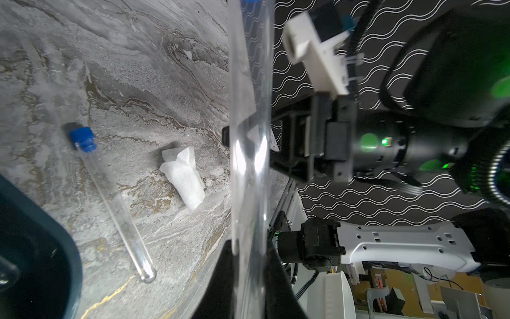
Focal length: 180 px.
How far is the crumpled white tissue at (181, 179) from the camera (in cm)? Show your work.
Real span ≈ 8.4 cm
Endpoints: (173, 148), (190, 209)
Span in the image = sqrt((190 - 173)^2 + (209 - 148)^2) = 63 px
Distance from the camera = focal length * real span / span in the image = 180 * 8.4 / 63 = 24.0 cm
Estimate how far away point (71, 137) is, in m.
0.17
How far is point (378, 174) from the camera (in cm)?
17.4
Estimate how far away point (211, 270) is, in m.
0.27
